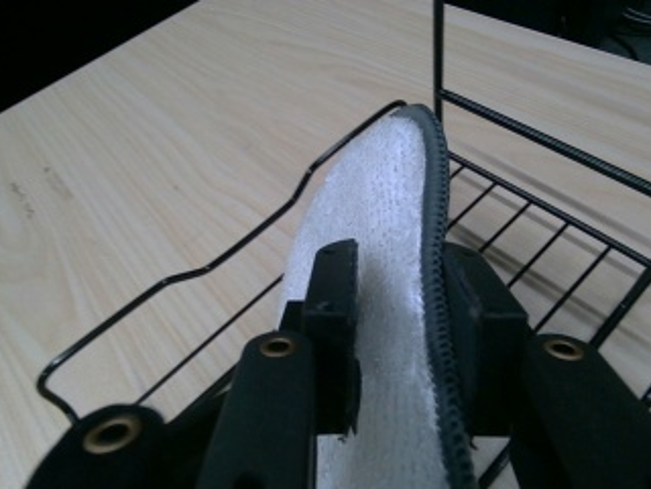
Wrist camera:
[request] In this picture, how far from the camera is the spot at [182, 341]?
[reply] 22.3 cm
[request] Camera-to-spot at [29, 255] range?
[reply] 28.4 cm
[request] The spot at [289, 192] vs the spot at [114, 418]: is the first one farther from the camera? Reply YES or NO.
[reply] YES
[request] What's the distance to the spot at [601, 100] from the camera position?
[reply] 25.4 cm
[request] Does the spot at [436, 147] lie farther from the camera than the spot at [74, 379]? Reply YES or NO.
[reply] NO
